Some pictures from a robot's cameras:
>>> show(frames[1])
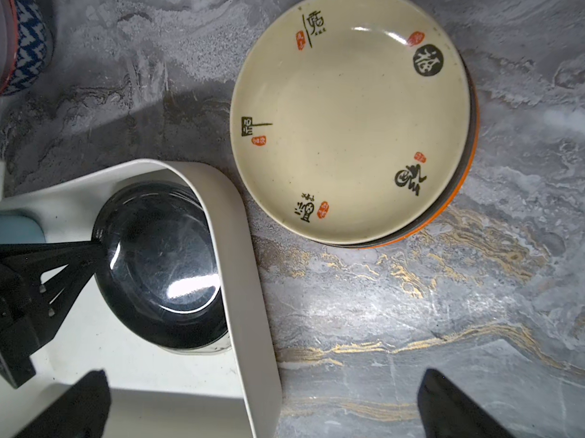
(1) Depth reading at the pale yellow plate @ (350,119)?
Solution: about 22.7 cm
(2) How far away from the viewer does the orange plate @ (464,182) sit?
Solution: about 22.8 cm
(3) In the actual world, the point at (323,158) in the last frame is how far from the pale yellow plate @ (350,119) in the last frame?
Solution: about 3.2 cm
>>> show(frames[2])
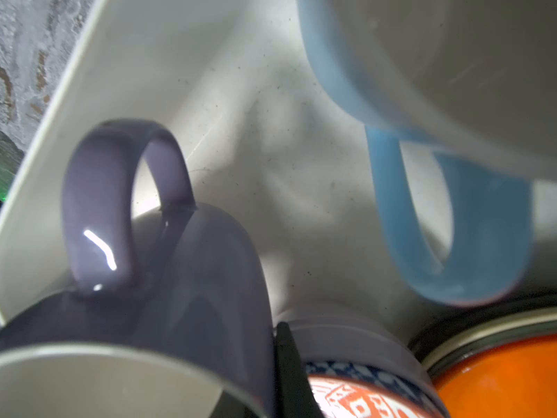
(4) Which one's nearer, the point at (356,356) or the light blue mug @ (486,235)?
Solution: the light blue mug @ (486,235)
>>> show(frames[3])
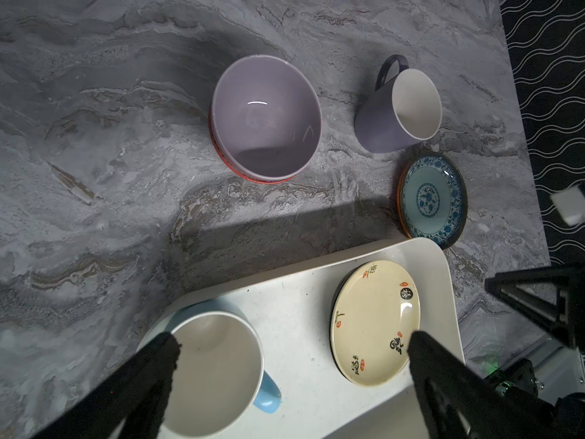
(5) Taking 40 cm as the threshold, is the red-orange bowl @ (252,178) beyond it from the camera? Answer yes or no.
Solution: no
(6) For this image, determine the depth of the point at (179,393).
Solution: about 21.1 cm
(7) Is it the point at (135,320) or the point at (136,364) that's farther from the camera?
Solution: the point at (135,320)
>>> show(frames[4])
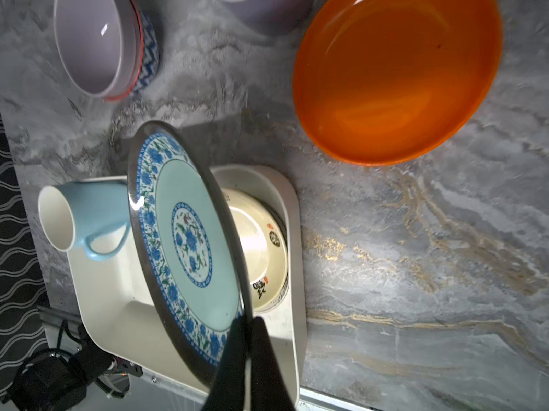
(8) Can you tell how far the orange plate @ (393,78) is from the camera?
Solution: about 21.9 cm
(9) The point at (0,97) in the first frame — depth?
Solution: about 33.3 cm
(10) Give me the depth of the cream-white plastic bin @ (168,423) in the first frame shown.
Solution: about 32.2 cm
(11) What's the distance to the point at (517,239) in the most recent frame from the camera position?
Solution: about 21.7 cm
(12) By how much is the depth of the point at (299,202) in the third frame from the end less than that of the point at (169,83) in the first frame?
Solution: 12.6 cm
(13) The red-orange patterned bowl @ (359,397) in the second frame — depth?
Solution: about 9.2 cm
